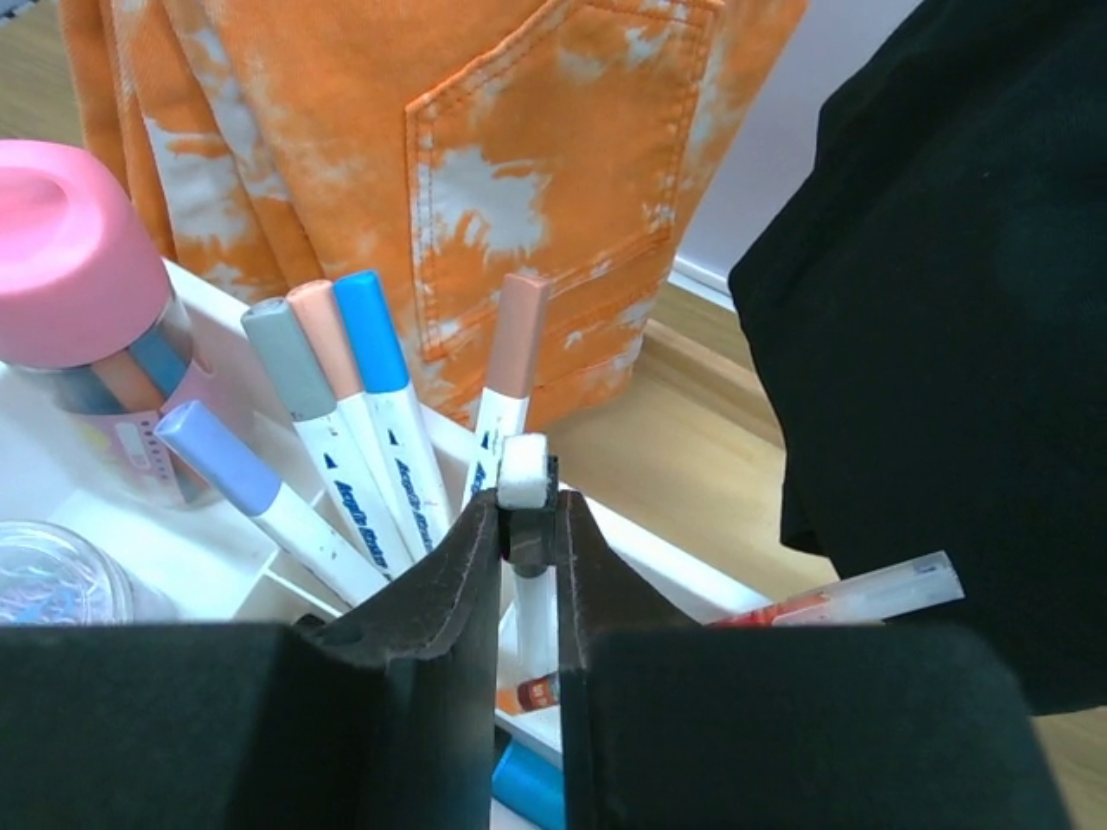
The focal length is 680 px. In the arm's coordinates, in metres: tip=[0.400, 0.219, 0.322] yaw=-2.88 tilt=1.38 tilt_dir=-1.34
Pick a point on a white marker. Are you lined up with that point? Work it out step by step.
White marker: at (191, 431)
Spot straight below the gripper: (530, 508)
Offset right in the image ≈ -0.077 m
Offset up in the image ≈ 0.018 m
Image right, in the arm's axes = (cos(yaw), sin(yaw)) = (cos(-2.88), sin(-2.88)) = (-0.966, -0.259)
Image up, in the arm's axes = (-sin(yaw), cos(yaw)) = (0.259, -0.966)
Move = offset right × image right + offset up × image up = -0.077 × (-0.966, -0.259) + 0.018 × (0.259, -0.966) = (0.079, 0.003) m
New position = tip + move = (0.400, 0.219) + (0.079, 0.003) = (0.479, 0.222) m
Distance to move = √(0.079² + 0.003²) = 0.079 m
Lined up (within 0.02 m)? 0.079 ≥ 0.02, so no
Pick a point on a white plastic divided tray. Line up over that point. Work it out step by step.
White plastic divided tray: at (217, 566)
Spot straight below the gripper: (530, 508)
Offset right in the image ≈ -0.096 m
Offset up in the image ≈ 0.013 m, after correcting for the viewing angle (in raw pixels, the point is below the landing spot)
Image right, in the arm's axes = (cos(yaw), sin(yaw)) = (cos(-2.88), sin(-2.88)) = (-0.966, -0.259)
Image up, in the arm's axes = (-sin(yaw), cos(yaw)) = (0.259, -0.966)
Move = offset right × image right + offset up × image up = -0.096 × (-0.966, -0.259) + 0.013 × (0.259, -0.966) = (0.096, 0.012) m
New position = tip + move = (0.400, 0.219) + (0.096, 0.012) = (0.496, 0.231) m
Distance to move = √(0.096² + 0.012²) = 0.097 m
Lined up before the move (within 0.02 m)? 0.097 ≥ 0.02, so no
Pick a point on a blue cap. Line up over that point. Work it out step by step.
Blue cap: at (358, 293)
Spot straight below the gripper: (530, 508)
Offset right in the image ≈ -0.044 m
Offset up in the image ≈ 0.053 m
Image right, in the arm's axes = (cos(yaw), sin(yaw)) = (cos(-2.88), sin(-2.88)) = (-0.966, -0.259)
Image up, in the arm's axes = (-sin(yaw), cos(yaw)) = (0.259, -0.966)
Move = offset right × image right + offset up × image up = -0.044 × (-0.966, -0.259) + 0.053 × (0.259, -0.966) = (0.056, -0.040) m
New position = tip + move = (0.400, 0.219) + (0.056, -0.040) = (0.456, 0.179) m
Distance to move = √(0.056² + (-0.040)²) = 0.069 m
Lined up before the move (within 0.02 m)? 0.069 ≥ 0.02, so no
